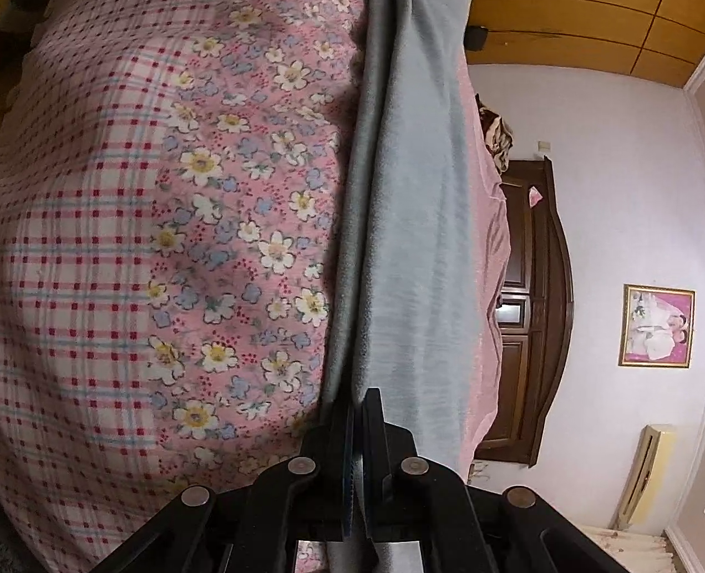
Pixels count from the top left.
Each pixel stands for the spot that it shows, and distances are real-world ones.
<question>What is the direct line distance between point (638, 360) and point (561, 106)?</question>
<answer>Roughly 2.17m in a straight line.</answer>
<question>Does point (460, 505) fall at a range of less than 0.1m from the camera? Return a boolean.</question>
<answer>True</answer>
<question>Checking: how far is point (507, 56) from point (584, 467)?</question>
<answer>I get 3.58m.</answer>
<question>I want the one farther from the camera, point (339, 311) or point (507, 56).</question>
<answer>Point (507, 56) is farther.</answer>
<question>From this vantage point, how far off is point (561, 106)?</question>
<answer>Around 2.08m.</answer>
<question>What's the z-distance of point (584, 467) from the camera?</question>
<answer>2.19m or so.</answer>
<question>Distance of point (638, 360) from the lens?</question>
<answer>2.03m from the camera.</answer>
